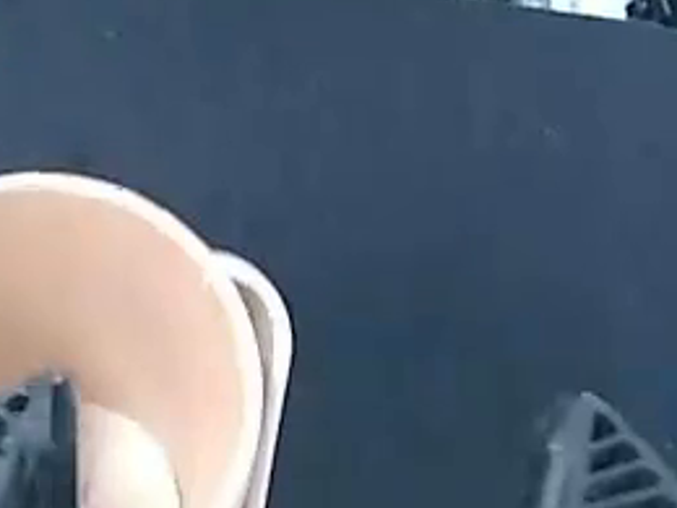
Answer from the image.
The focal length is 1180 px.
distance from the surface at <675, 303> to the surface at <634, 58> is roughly 9.0 cm
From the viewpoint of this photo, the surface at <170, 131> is 38.9 cm away.
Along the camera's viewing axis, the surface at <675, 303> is 39.6 cm out.
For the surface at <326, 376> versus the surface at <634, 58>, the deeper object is the surface at <634, 58>.
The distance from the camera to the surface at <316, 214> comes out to 38.6 cm.
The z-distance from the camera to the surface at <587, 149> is 41.2 cm.
